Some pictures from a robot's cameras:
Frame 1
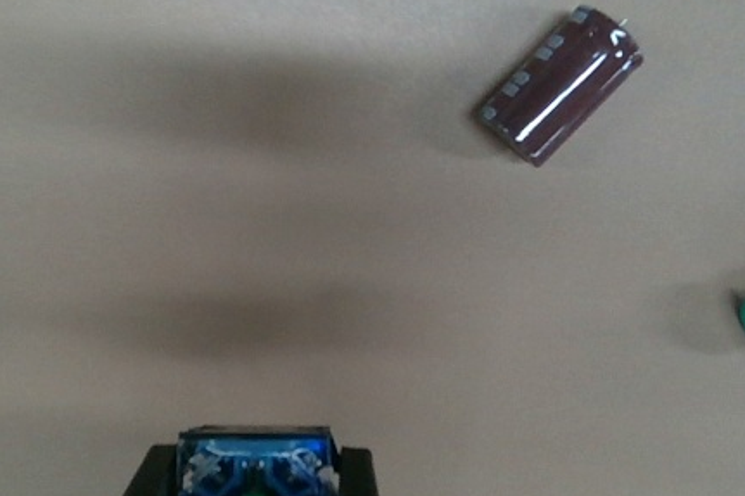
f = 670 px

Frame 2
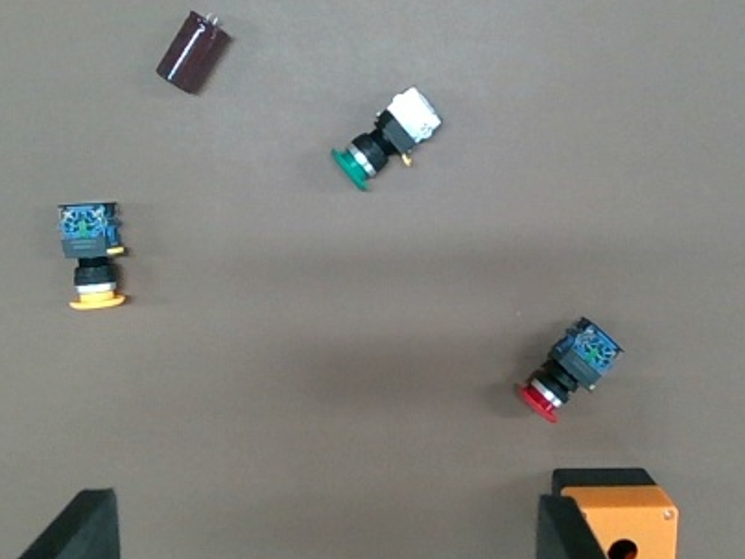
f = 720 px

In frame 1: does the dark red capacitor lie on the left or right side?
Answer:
right
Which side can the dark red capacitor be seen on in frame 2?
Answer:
left
